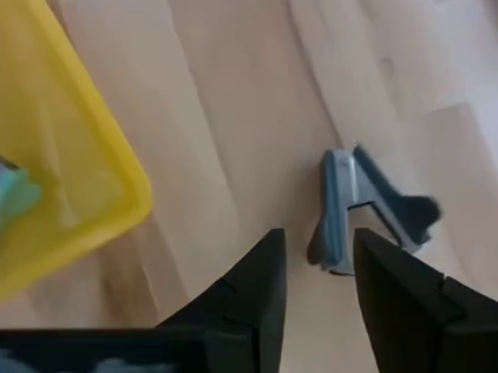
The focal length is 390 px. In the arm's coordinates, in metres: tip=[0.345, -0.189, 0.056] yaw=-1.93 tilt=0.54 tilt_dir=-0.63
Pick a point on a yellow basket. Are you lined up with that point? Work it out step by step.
Yellow basket: pixel (23, 162)
Where the gripper would land: (291, 248)
Offset right in the picture ≈ -0.109 m
Offset up in the picture ≈ 0.033 m
Picture right, in the arm's axes = (cos(yaw), sin(yaw)) = (cos(-1.93), sin(-1.93)) = (-0.352, -0.936)
Picture up, in the arm's axes = (-sin(yaw), cos(yaw)) = (0.936, -0.352)
Move = offset right * picture right + offset up * picture up = -0.109 * (-0.352, -0.936) + 0.033 * (0.936, -0.352) = (0.069, 0.090) m
Goal = tip + move = (0.345, -0.189) + (0.069, 0.090) = (0.414, -0.099) m
Length of the move = sqrt(0.069^2 + 0.090^2) = 0.113 m
Lined up (within 0.02 m)? 0.113 >= 0.02, so no
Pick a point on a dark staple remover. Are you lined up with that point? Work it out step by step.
Dark staple remover: pixel (338, 198)
Where the gripper would land: (291, 248)
Offset right in the picture ≈ 0.016 m
Offset up in the picture ≈ 0.021 m
Picture right, in the arm's axes = (cos(yaw), sin(yaw)) = (cos(-1.93), sin(-1.93)) = (-0.352, -0.936)
Picture up, in the arm's axes = (-sin(yaw), cos(yaw)) = (0.936, -0.352)
Move = offset right * picture right + offset up * picture up = 0.016 * (-0.352, -0.936) + 0.021 * (0.936, -0.352) = (0.014, -0.022) m
Goal = tip + move = (0.345, -0.189) + (0.014, -0.022) = (0.359, -0.211) m
Length of the move = sqrt(0.014^2 + (-0.022)^2) = 0.026 m
Lined up (within 0.02 m)? 0.026 >= 0.02, so no
